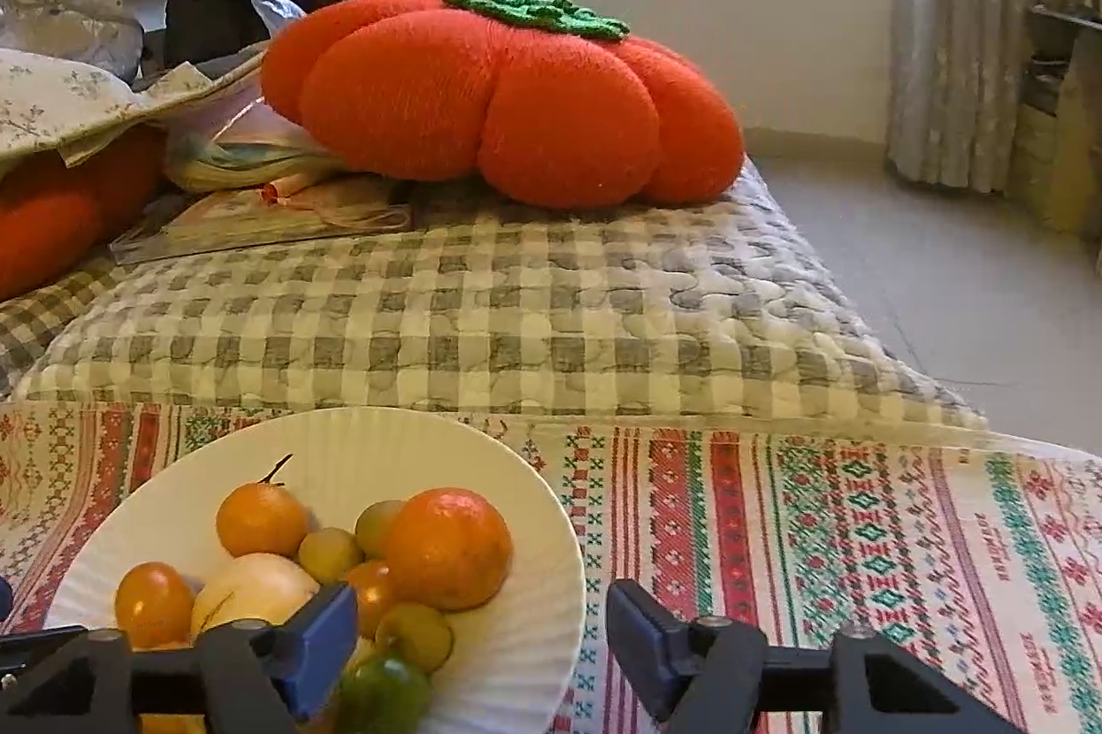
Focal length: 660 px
- What's the depth of the orange fruit located at (449, 544) in this frame? (in centimetres) Format: JSON
- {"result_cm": 21.4}
- How wide should I open the fingers to get around the orange fruit located at (449, 544)? (in centimetres) Format: JSON
- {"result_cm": 4.2}
- If I drew a straight line from the white ribbed plate located at (498, 691) to the orange fruit located at (449, 544), how long would it be? (in centimetres) Format: JSON
- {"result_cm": 5.1}
